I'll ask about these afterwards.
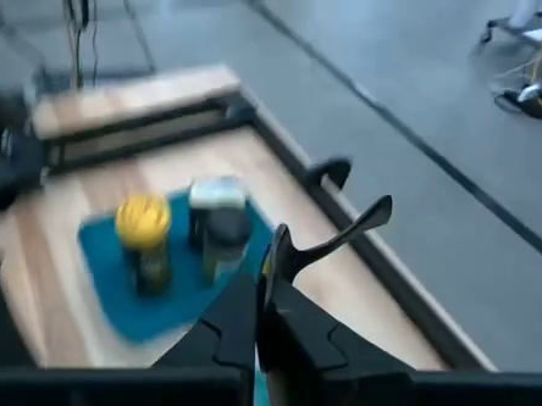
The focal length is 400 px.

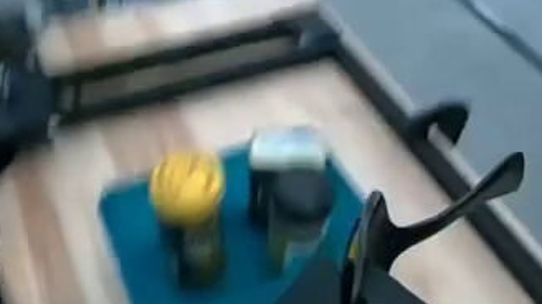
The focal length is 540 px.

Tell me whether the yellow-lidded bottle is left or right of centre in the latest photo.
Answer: Left.
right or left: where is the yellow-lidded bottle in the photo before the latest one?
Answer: Left.
